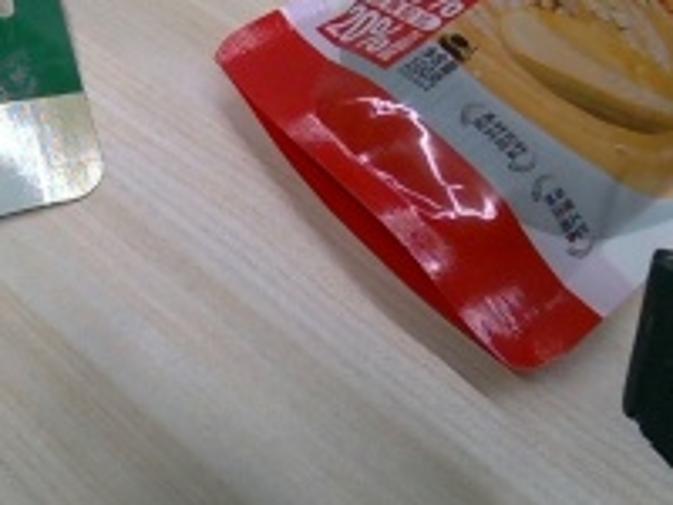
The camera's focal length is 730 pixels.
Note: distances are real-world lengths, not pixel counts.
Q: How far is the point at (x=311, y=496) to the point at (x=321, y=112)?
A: Approximately 2.9 in.
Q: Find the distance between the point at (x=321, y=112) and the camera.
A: Maybe 5.8 in.
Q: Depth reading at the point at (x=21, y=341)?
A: 5.2 in, roughly.
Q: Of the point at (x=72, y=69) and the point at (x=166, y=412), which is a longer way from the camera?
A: Farther: the point at (x=72, y=69)
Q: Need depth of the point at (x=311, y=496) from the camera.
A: 5.0 in, roughly.
